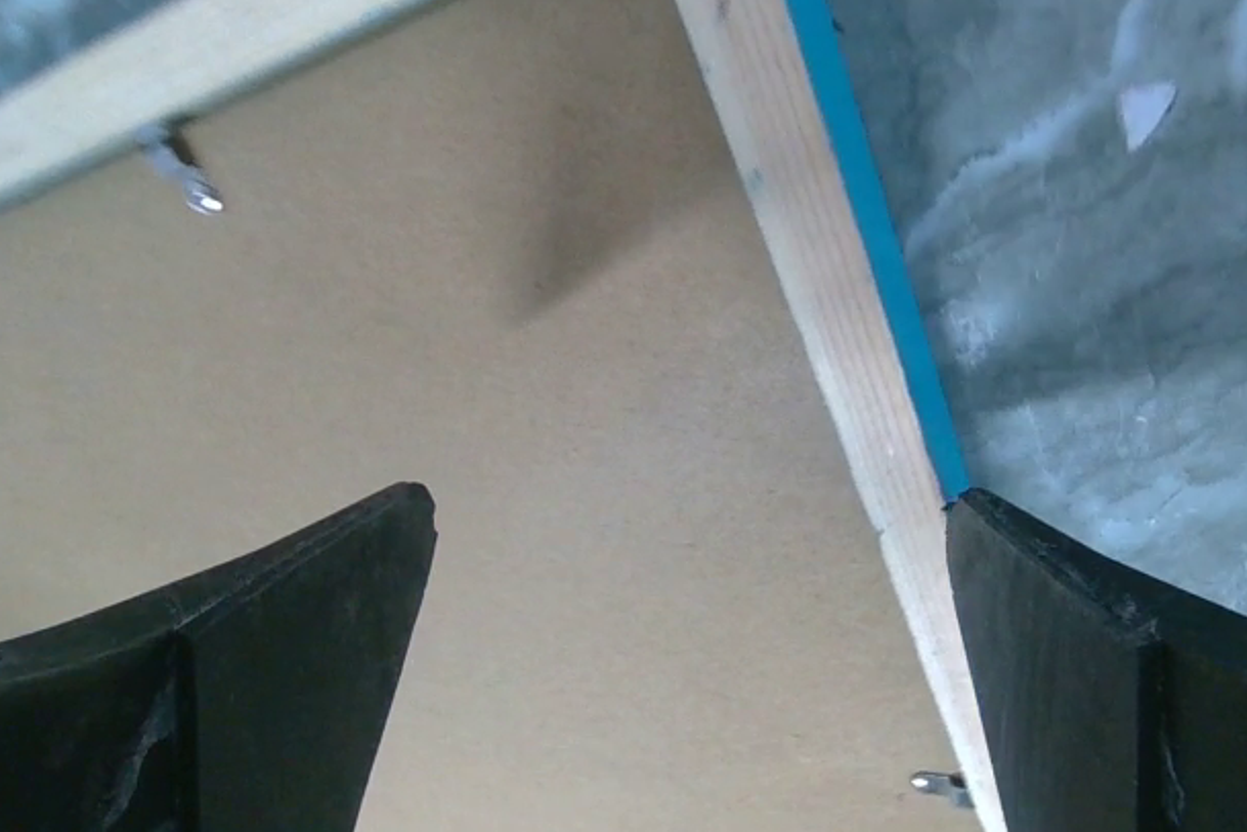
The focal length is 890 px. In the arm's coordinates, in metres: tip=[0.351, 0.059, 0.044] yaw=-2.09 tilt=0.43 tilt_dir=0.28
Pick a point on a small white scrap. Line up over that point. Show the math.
Small white scrap: at (1143, 101)
Where the gripper would land: (744, 407)
Gap right in the picture ≈ 0.058 m
Gap up in the picture ≈ 0.061 m
Picture right, in the arm's axes = (cos(yaw), sin(yaw)) = (cos(-2.09), sin(-2.09)) = (-0.496, -0.868)
Picture up, in the arm's axes = (-sin(yaw), cos(yaw)) = (0.868, -0.496)
Move = gap right × picture right + gap up × picture up = 0.058 × (-0.496, -0.868) + 0.061 × (0.868, -0.496) = (0.024, -0.081) m
Goal = tip + move = (0.351, 0.059) + (0.024, -0.081) = (0.375, -0.022) m
Distance to move = √(0.024² + (-0.081)²) = 0.084 m
Already lined up (within 0.02 m)? 0.084 ≥ 0.02, so no
